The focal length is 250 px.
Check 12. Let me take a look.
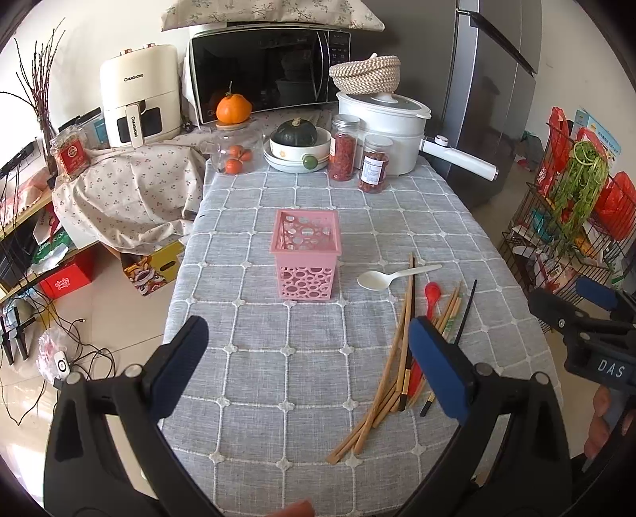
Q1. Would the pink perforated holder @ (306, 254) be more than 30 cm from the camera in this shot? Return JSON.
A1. {"answer": false}

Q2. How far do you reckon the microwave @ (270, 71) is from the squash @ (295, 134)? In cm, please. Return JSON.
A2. {"answer_cm": 21.1}

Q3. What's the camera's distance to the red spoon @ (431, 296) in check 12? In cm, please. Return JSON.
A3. {"answer_cm": 31.7}

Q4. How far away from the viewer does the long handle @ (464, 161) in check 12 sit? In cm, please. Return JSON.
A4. {"answer_cm": 45.9}

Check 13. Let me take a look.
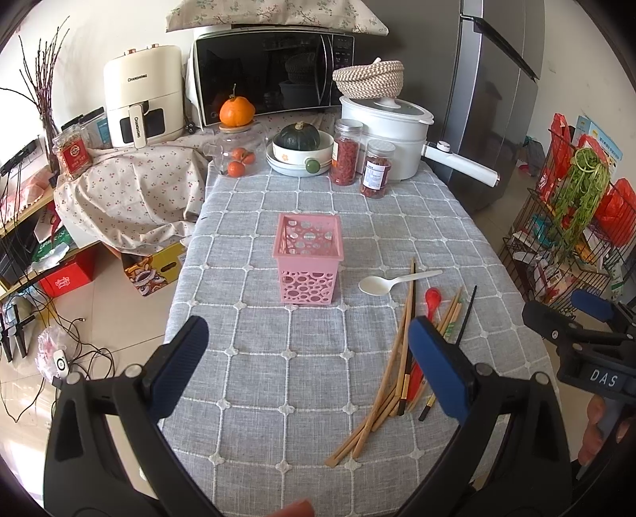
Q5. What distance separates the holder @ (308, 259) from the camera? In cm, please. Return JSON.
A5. {"answer_cm": 25.9}

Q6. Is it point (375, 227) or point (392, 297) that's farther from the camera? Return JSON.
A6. {"answer": "point (375, 227)"}

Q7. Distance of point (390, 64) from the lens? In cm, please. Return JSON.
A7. {"answer_cm": 39.2}

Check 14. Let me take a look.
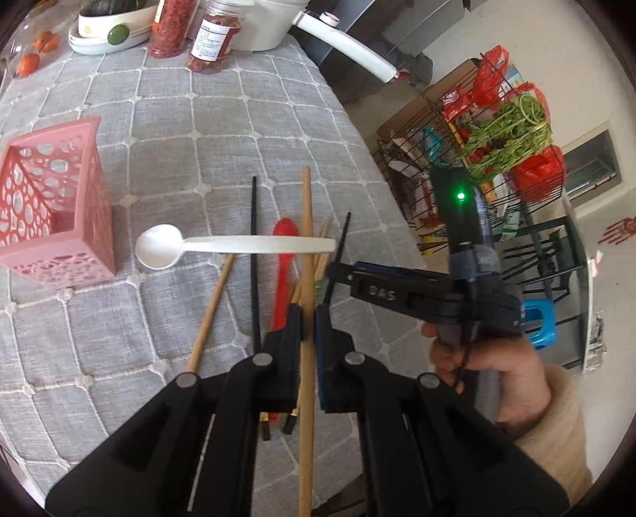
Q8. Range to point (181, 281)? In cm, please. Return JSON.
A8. {"answer_cm": 17.5}

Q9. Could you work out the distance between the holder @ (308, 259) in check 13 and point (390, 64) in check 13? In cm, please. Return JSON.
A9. {"answer_cm": 46.7}

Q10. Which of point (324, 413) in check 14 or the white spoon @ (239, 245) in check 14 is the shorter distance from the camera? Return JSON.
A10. {"answer": "white spoon @ (239, 245) in check 14"}

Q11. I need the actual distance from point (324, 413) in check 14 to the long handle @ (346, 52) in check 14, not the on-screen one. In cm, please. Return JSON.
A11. {"answer_cm": 50.7}

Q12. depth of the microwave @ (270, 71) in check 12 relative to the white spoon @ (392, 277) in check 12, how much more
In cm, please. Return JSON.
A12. {"answer_cm": 16.5}

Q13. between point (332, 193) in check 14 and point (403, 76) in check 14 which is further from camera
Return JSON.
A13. {"answer": "point (403, 76) in check 14"}

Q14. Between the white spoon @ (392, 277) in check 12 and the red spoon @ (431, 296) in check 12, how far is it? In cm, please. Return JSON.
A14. {"answer_cm": 6.6}

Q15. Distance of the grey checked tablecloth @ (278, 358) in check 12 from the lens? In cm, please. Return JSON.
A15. {"answer_cm": 26.8}

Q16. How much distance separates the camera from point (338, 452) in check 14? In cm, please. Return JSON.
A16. {"answer_cm": 18.0}

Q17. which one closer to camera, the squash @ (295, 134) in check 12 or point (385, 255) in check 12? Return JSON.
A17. {"answer": "point (385, 255) in check 12"}

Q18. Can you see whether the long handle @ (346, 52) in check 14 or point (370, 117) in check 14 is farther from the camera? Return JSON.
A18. {"answer": "point (370, 117) in check 14"}

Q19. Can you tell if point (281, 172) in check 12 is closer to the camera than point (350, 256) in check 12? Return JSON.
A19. {"answer": false}

